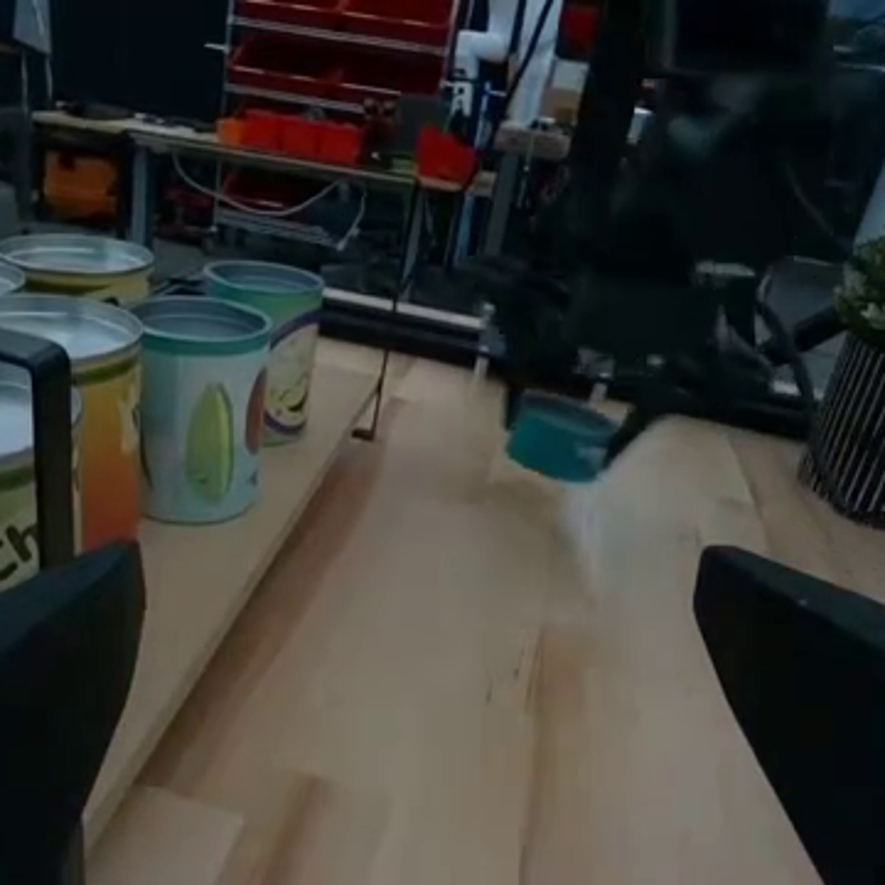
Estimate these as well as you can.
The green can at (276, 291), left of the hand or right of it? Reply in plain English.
Left, as far as I can tell.

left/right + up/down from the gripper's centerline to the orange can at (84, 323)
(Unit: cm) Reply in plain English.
10.5 cm to the left and 0.5 cm up in the gripper's own frame.

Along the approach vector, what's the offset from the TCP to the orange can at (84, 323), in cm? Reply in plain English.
Looks like 16.7 cm.

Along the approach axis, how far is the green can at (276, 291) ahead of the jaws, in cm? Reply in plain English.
I'd say 30.4 cm.

